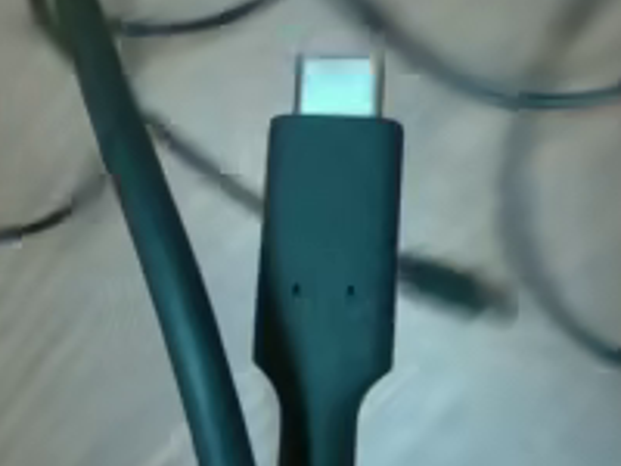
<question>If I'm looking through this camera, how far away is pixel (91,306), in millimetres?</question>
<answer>The depth is 408 millimetres.</answer>
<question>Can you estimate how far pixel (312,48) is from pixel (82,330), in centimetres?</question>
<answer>That's roughly 14.6 centimetres.</answer>
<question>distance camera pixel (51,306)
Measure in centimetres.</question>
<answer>41.1 centimetres.</answer>
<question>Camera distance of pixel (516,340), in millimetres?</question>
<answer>Roughly 375 millimetres from the viewpoint.</answer>
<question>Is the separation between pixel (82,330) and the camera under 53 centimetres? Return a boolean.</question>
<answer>True</answer>
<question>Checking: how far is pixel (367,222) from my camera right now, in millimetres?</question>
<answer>About 91 millimetres from the camera.</answer>
